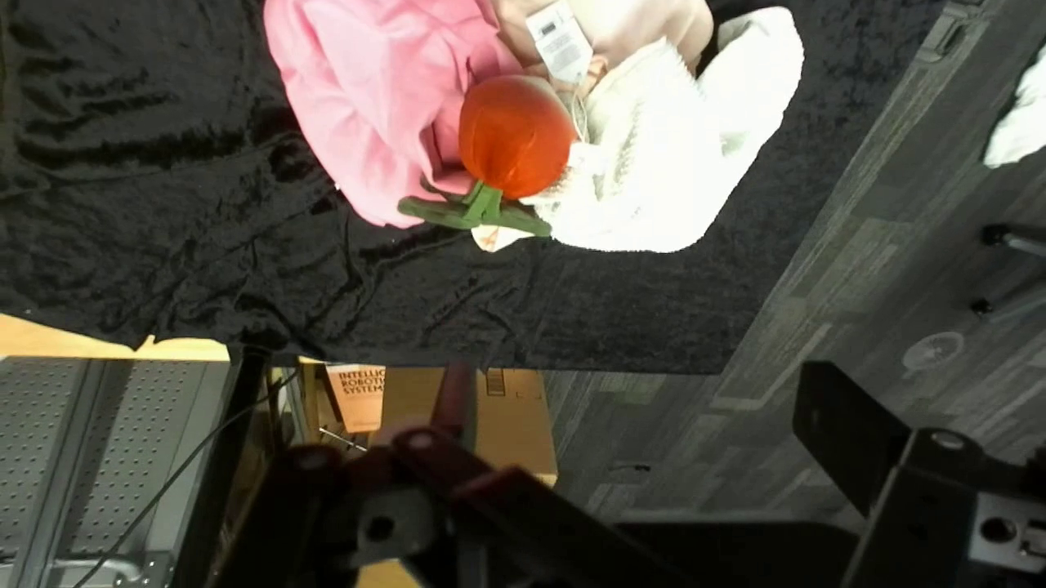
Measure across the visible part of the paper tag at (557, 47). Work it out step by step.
True size ~ 3.2 cm
Endpoints: (541, 56), (583, 34)
Size in the image = sqrt((583 - 541)**2 + (56 - 34)**2) = 47 px
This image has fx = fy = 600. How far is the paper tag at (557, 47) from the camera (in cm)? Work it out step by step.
Distance = focal length * true size / size in the image = 600 * 3.2 / 47 = 40.9 cm
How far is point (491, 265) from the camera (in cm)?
63.9
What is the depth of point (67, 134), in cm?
49.4
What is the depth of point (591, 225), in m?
0.44
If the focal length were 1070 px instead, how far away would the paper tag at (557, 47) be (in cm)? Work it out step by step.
Distance = focal length * true size / size in the image = 1070 * 3.2 / 47 = 72.9 cm
